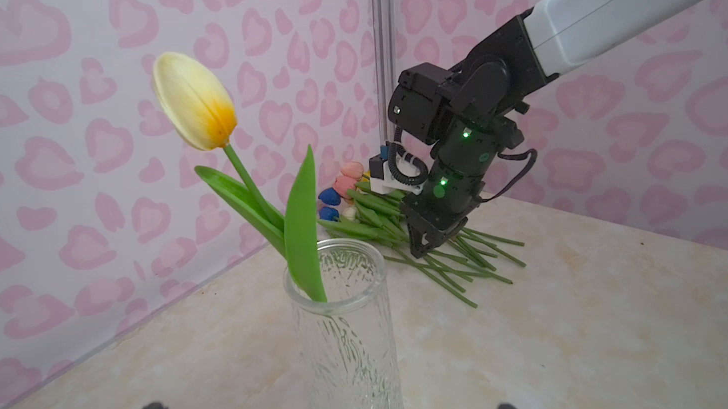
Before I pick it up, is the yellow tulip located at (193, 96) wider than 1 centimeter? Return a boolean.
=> True
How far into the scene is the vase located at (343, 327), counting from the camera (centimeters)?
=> 20.5 centimeters.
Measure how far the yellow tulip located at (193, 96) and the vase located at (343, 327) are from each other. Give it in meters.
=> 0.143 meters.
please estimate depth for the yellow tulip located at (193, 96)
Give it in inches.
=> 6.2 inches.
